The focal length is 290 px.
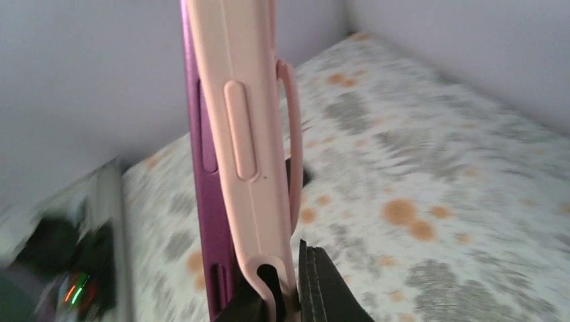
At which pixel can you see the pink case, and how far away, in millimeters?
[245,134], 48 millimeters

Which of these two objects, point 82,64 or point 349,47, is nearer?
point 82,64

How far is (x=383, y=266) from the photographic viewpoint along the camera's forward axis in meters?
0.392

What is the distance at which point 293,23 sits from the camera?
2.399 feet

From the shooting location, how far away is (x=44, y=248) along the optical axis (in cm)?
43.8

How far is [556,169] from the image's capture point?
0.393m

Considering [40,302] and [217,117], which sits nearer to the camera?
[217,117]

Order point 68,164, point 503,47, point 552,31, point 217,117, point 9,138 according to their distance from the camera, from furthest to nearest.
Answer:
point 68,164
point 9,138
point 503,47
point 552,31
point 217,117

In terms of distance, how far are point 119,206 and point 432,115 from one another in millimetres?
676

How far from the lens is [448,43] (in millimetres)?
524

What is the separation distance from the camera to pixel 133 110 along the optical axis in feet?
2.281

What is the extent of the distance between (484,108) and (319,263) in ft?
1.777

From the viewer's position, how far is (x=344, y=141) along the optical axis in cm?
55.0

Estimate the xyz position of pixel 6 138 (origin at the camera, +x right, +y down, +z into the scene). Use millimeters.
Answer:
(-605, -54, 618)

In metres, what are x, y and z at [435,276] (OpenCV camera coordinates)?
(0.190, 0.143, 0.364)

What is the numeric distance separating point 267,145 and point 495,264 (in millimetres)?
417

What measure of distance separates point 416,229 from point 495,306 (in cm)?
12.0

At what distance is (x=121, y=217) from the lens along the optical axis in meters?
0.621
